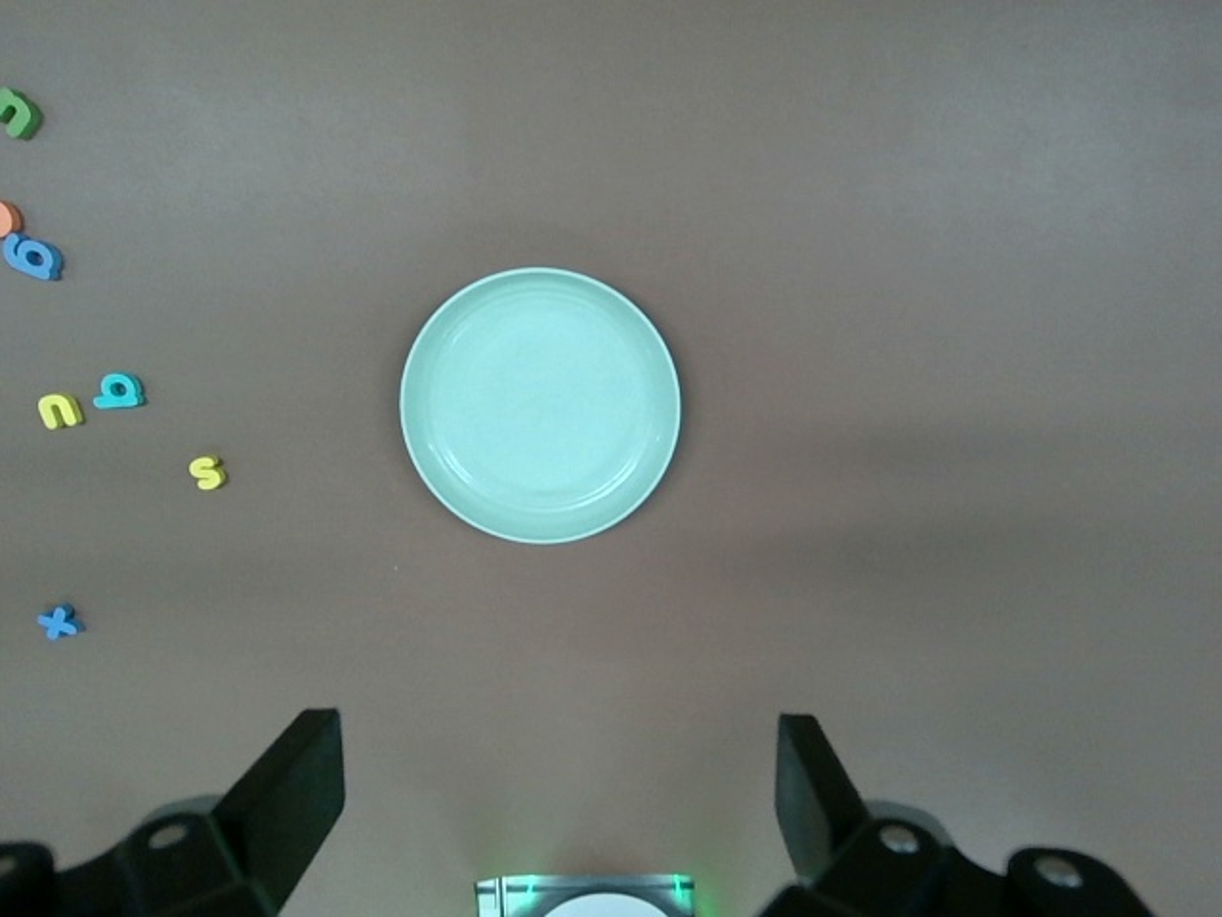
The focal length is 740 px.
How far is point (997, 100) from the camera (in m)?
0.501
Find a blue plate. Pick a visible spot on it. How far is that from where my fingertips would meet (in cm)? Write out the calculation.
Where the fingertips would meet: pixel (567, 730), depth: about 16.4 cm
Blue plate: pixel (541, 383), depth: about 53.8 cm
Ahead = object depth - fingertip depth = 53.8 - 16.4 = 37.4 cm
Right of the fingertips: about -4.3 cm
Down from the fingertips: about -11.7 cm
Total distance = sqrt(ahead^2 + right^2 + down^2) = sqrt(37.4^2 + (-4.3)^2 + (-11.7)^2) = 39.4 cm
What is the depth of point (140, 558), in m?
0.576
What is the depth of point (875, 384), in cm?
55.0
